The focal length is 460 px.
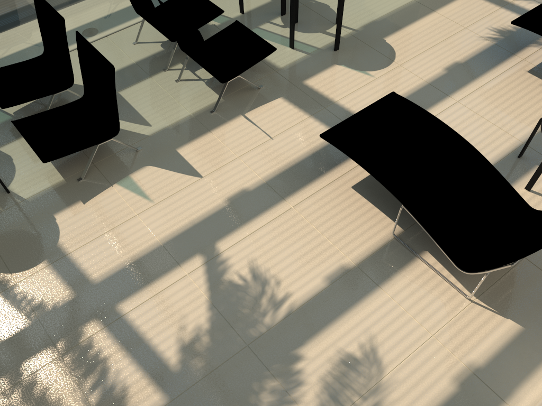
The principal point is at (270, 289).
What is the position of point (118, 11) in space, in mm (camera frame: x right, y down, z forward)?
(-1812, -3290, 5477)

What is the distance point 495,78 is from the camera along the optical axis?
16.5 feet

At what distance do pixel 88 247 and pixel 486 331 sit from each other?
3.30 meters

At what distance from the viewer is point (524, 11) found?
5.70 m

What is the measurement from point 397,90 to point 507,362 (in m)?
3.14

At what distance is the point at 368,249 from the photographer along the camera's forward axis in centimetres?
390

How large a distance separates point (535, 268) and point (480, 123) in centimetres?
176

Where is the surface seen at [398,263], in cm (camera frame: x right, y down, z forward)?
(106, -21, 382)

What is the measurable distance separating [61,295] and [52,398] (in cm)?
87

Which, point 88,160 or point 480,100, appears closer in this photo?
point 88,160

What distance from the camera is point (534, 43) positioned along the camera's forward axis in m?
5.36

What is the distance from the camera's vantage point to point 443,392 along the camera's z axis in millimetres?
3259

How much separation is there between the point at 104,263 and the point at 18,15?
3098 mm

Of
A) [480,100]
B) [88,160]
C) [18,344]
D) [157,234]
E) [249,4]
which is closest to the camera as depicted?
[18,344]

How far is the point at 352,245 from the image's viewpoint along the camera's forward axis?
3.93 m

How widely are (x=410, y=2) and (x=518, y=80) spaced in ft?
6.00

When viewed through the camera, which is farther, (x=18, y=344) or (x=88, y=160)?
(x=88, y=160)

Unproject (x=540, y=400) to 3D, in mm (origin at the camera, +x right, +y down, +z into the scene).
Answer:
(1872, 780, 3203)

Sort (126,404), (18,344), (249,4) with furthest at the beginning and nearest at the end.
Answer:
(249,4) > (18,344) > (126,404)

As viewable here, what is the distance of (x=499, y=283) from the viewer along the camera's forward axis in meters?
3.71

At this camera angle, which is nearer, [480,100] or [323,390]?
[323,390]

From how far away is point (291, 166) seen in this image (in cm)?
441

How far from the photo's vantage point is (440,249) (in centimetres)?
356
